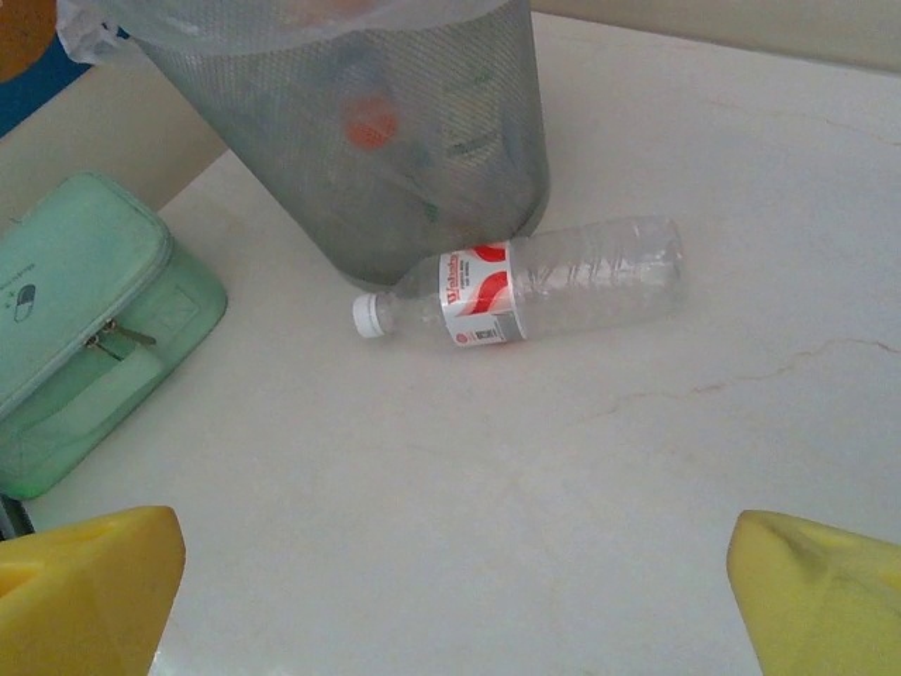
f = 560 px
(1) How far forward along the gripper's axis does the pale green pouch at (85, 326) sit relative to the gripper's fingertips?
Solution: The approach depth from the fingertips to the pale green pouch at (85, 326) is about 12.0 in.
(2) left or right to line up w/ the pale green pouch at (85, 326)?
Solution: The lateral correction needed for the pale green pouch at (85, 326) is to the left.
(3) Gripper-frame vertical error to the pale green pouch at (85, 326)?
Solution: The up/down move of the end effector in its own frame that lines it up with the pale green pouch at (85, 326) is 4.2 in down.
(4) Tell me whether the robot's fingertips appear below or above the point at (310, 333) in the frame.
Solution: In the frame, the robot's fingertips are below the point at (310, 333).
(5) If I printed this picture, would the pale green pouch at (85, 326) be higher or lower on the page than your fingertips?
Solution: The pale green pouch at (85, 326) is higher in the picture.
